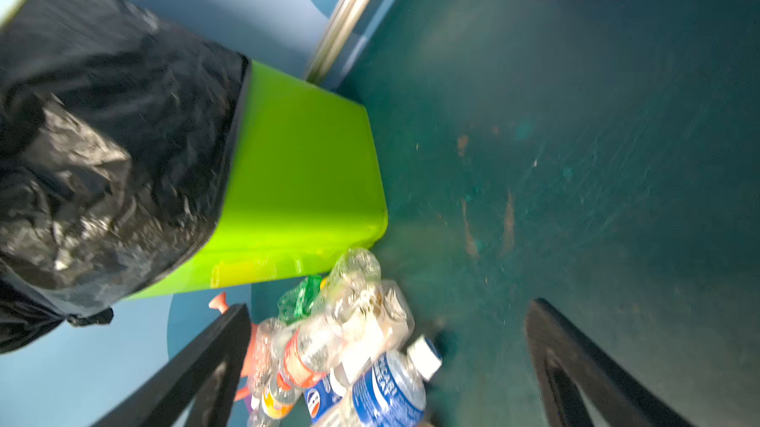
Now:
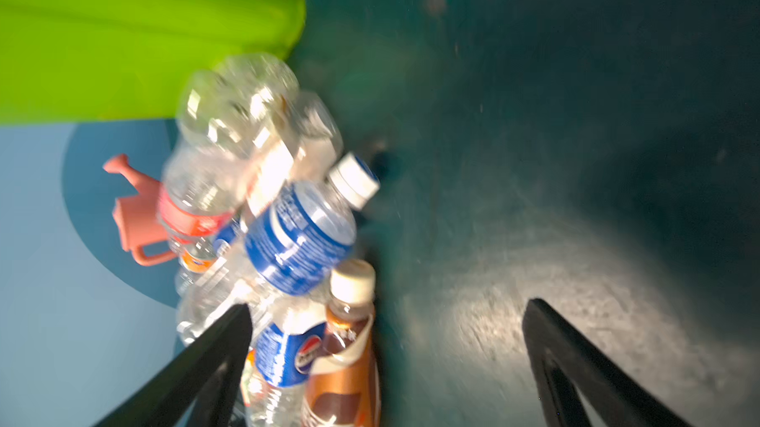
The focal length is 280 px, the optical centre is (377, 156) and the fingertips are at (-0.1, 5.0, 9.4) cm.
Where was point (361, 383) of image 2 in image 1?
out of view
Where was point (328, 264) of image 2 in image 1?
[409, 425]
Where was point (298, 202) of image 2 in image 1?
[390, 374]
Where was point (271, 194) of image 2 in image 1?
[364, 358]
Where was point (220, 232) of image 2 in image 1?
[316, 384]
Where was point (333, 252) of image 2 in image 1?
[413, 415]
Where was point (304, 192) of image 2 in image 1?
[394, 365]
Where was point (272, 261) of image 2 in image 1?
[372, 417]
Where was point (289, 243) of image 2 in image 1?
[385, 405]
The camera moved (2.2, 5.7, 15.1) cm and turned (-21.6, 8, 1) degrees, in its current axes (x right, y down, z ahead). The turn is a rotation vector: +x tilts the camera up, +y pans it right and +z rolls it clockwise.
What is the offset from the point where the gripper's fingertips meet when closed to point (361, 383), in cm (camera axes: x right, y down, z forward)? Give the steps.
In image 1: out of view, so can't triangulate
Depth ~ 19.1 cm
Right of the camera ~ -1.1 cm
Down from the camera ~ 14.6 cm
Offset = (right, down, depth) - fingertips = (-1.1, 14.6, 19.1) - (-0.1, 5.0, 9.4) = (-1.0, 9.6, 9.7) cm
Would closing now pinch that exact spot? no
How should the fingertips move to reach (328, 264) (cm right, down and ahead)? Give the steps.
In image 1: (409, 425)
Lens distortion: small
Corrected for the turn = (409, 425) rotated by (21.6, -8, -1) degrees = (369, 270)
Shift in x = 369 - 328 = 41 px
Pixels from centre = 369 - 377 = -8 px
Depth = (focal length * move right - pixels from centre * move ahead) / shift = (280 * 2.2 - (-8) * 15.1) / 41 = (616 - (-120.8)) / 41 = 736.8 / 41 = 18.0 cm
Right of the camera ~ -3.2 cm
Down from the camera ~ 6.5 cm
Offset = (right, down, depth) - fingertips = (-3.2, 6.5, 18.0) - (-0.1, 5.0, 9.4) = (-3.1, 1.5, 8.6) cm
Would closing now pinch that exact spot? no
